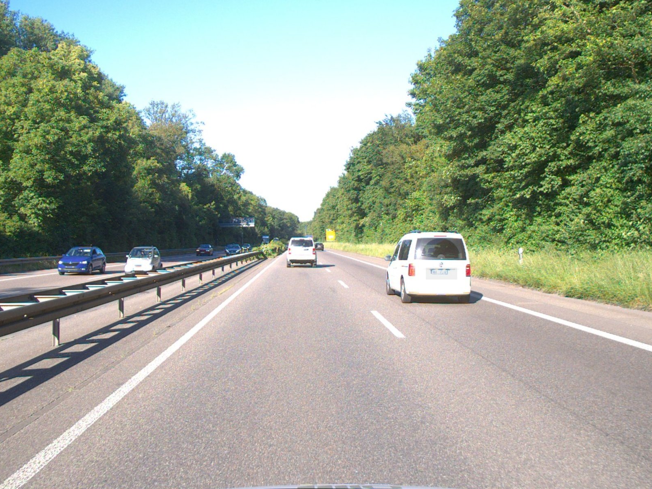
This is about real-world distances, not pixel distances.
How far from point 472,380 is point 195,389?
3.10m

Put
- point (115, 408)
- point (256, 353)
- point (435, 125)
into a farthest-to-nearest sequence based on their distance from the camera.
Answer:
1. point (435, 125)
2. point (256, 353)
3. point (115, 408)

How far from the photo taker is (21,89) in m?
50.2

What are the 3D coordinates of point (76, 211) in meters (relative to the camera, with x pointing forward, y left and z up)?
(52.70, 20.13, 2.56)

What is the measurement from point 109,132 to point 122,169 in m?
3.01

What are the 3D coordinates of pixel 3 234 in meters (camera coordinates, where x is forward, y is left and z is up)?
(42.58, 21.02, 0.60)

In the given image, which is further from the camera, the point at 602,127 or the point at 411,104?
the point at 411,104

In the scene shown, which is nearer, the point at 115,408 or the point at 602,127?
the point at 115,408

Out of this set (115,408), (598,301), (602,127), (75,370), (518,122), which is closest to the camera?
(115,408)

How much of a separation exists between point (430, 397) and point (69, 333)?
328 inches

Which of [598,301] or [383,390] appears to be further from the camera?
[598,301]

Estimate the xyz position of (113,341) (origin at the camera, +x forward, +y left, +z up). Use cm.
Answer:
(1072, 347, -151)

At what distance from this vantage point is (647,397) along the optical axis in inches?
266

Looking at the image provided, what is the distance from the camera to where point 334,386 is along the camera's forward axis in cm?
708

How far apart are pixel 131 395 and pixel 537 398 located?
4097mm

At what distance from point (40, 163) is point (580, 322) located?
42388 mm

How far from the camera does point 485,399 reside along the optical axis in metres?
6.60

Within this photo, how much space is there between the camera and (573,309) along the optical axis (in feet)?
53.1

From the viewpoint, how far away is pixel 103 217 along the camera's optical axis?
6012cm

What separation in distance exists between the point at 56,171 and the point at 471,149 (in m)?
29.3

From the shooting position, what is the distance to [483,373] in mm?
7997

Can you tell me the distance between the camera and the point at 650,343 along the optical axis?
1050 centimetres

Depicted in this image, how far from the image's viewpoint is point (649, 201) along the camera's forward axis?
22210 mm
